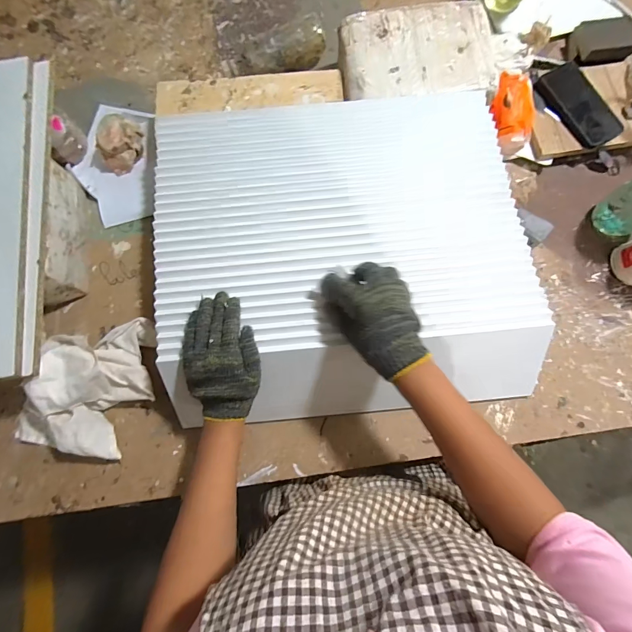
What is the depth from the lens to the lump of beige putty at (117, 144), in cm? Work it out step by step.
Edge pixels: (119, 114), (119, 175)
True size parallel to the image plane ≈ 11.6 cm
Size in pixels = 175 - 114 = 61 px
Focal length ≈ 340 px
Depth = focal length * true size / size in pixels = 340 * 11.6 / 61 = 64.7 cm
